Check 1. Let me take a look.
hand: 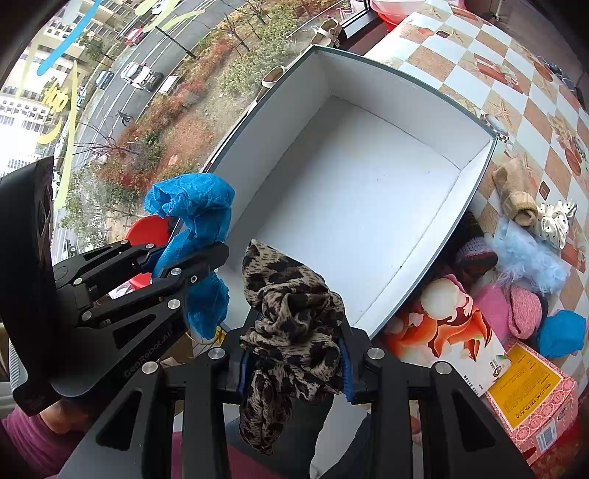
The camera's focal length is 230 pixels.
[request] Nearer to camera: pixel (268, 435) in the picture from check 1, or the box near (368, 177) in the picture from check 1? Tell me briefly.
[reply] Pixel (268, 435) in the picture from check 1 is closer to the camera.
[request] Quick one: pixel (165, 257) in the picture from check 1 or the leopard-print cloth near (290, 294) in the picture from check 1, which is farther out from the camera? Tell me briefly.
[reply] The farther one is pixel (165, 257) in the picture from check 1.
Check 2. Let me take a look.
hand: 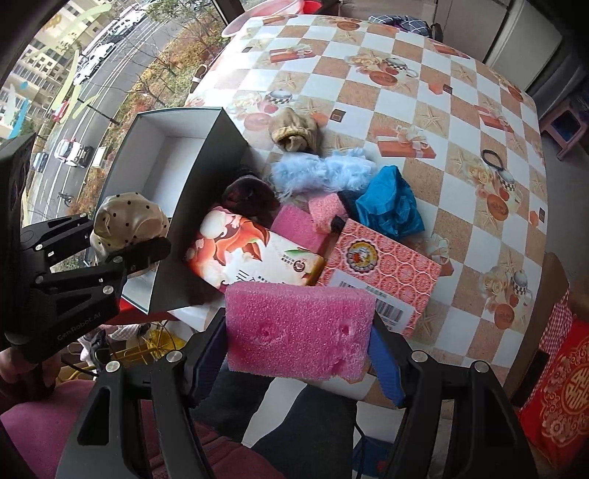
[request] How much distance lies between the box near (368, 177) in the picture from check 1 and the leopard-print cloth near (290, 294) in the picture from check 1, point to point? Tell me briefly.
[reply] 21.5 cm
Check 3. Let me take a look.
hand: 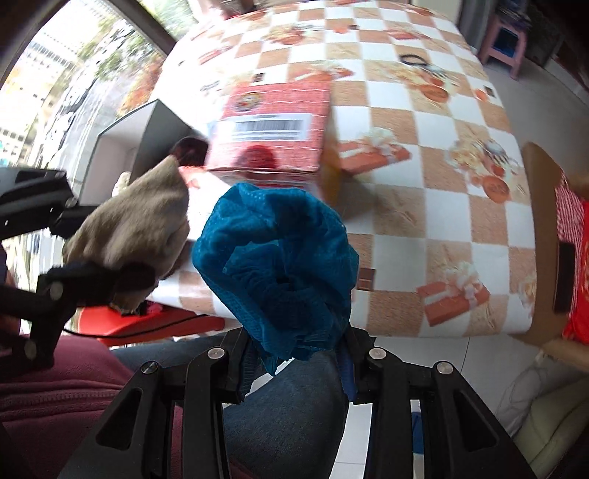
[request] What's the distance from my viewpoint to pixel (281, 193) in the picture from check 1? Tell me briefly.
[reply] 27.7 cm, roughly.
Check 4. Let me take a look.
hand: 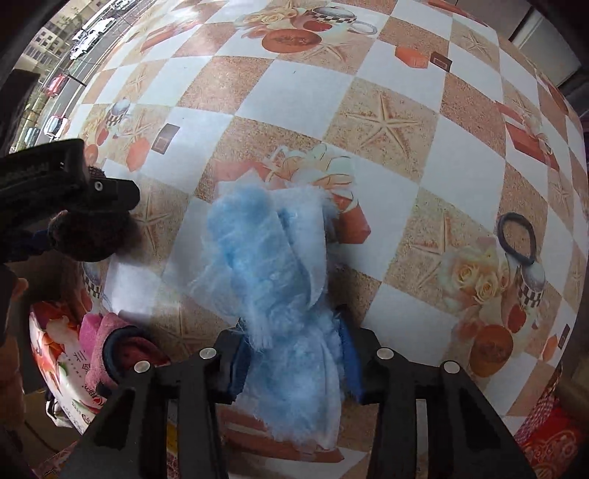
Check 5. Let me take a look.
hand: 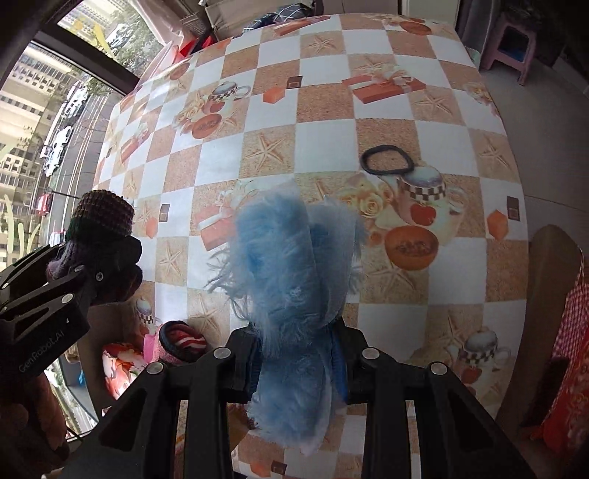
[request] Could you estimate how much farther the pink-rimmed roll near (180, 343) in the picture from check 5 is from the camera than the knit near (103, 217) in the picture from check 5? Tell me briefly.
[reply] Roughly 11.2 cm farther from the camera.
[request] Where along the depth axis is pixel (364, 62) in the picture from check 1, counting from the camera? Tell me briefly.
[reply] Roughly 15.5 cm.
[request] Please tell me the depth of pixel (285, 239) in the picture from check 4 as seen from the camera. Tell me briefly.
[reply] Close to 10.1 cm.
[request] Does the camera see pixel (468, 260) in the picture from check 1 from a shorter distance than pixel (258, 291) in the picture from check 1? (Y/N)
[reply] N
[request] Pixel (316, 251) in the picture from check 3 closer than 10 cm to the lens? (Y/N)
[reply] Y
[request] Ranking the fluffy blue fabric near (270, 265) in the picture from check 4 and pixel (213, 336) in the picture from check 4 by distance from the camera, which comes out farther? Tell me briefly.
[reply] Pixel (213, 336) in the picture from check 4, by depth.
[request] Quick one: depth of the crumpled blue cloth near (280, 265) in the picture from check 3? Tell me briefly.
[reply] 7.7 cm, roughly.
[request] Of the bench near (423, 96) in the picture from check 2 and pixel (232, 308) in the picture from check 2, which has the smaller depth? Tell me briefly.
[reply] Pixel (232, 308) in the picture from check 2 is nearer.
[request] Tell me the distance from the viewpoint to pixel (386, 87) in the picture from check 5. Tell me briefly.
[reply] About 19.9 cm.
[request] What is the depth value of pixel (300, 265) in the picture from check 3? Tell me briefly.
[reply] Pixel (300, 265) in the picture from check 3 sits about 7.7 cm away.
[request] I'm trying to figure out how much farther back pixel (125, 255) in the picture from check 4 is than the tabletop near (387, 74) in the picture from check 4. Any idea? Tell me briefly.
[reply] My estimate is 2.5 cm.
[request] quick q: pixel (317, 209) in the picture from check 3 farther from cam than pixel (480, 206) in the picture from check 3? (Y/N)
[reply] N
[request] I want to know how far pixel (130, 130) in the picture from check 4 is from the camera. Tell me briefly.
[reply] Approximately 14.8 cm.
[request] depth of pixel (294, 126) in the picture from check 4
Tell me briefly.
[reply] Estimated at 12.9 cm.
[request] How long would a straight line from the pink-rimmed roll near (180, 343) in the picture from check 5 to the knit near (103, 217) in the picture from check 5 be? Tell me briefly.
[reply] The distance is about 16.3 cm.
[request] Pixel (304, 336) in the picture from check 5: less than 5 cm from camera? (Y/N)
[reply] N
